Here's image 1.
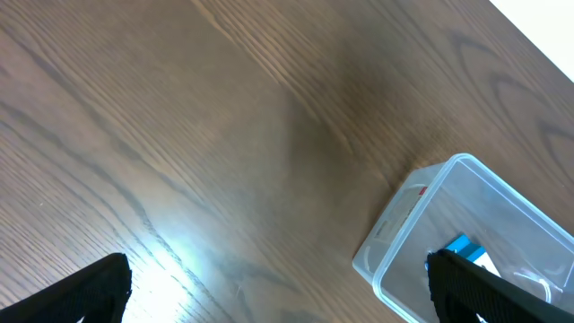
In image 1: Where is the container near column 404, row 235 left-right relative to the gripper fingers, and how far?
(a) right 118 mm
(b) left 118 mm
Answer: (a)
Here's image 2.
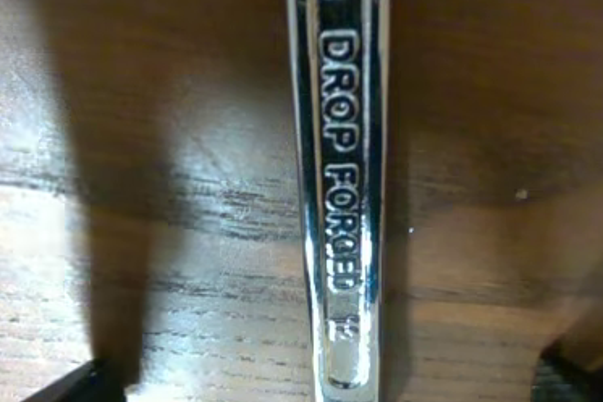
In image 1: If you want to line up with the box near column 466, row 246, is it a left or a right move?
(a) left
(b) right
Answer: (b)
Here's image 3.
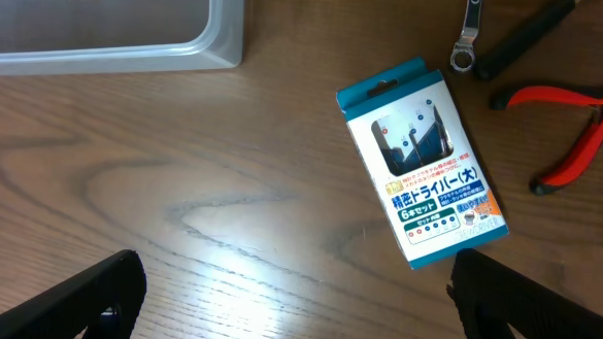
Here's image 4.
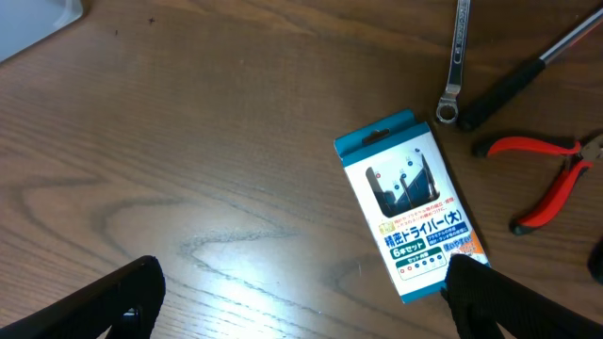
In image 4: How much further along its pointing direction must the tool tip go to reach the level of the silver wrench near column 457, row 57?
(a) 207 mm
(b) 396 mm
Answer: (a)
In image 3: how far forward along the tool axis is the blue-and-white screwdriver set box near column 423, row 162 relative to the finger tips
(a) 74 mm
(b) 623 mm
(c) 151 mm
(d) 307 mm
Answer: (c)
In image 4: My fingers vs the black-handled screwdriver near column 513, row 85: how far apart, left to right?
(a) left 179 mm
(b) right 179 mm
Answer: (b)
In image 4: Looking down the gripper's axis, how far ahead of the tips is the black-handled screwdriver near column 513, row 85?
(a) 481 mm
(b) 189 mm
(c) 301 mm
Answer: (b)
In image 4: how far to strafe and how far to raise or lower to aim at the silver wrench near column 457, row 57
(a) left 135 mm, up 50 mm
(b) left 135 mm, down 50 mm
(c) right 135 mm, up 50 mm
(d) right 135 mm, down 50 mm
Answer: (c)
